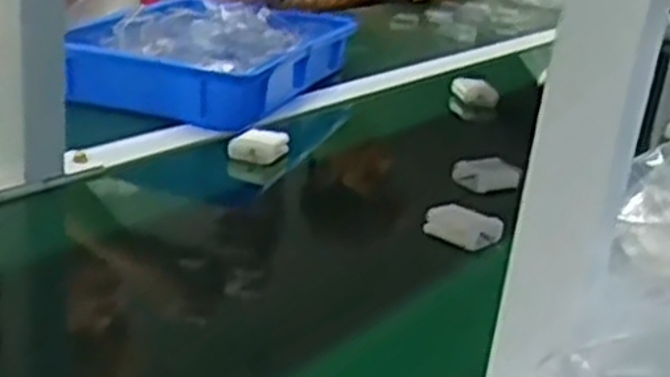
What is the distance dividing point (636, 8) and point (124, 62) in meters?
0.59

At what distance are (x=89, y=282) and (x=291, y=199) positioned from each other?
2.087 feet

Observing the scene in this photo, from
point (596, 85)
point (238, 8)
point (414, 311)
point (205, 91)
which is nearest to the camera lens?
point (596, 85)

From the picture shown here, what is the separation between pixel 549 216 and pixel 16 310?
48.6cm

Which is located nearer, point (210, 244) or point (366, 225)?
point (210, 244)

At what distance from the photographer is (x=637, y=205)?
0.64 metres

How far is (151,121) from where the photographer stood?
924 mm

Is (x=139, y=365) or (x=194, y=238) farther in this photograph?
(x=139, y=365)

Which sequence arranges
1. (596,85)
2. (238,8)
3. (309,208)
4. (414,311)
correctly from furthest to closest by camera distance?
(309,208) > (238,8) > (414,311) > (596,85)

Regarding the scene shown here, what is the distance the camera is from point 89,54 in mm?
912

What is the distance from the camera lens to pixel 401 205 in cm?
203.1

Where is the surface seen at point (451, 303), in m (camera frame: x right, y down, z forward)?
(0.089, 0.088, 0.713)

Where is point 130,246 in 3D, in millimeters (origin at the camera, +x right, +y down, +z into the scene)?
(-227, 65, 1032)

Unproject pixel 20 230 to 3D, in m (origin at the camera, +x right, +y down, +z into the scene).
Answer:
(-0.250, 0.034, 0.739)

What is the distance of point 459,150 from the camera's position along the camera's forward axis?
1.88 meters

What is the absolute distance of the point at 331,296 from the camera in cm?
189.1

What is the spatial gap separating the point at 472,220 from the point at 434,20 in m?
0.89

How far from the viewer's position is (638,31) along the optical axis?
0.42 metres

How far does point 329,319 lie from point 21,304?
114.8 centimetres

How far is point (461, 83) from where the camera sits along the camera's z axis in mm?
1121

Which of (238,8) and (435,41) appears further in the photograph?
(435,41)

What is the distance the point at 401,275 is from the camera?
6.195 feet

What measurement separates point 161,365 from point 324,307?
1.529 feet
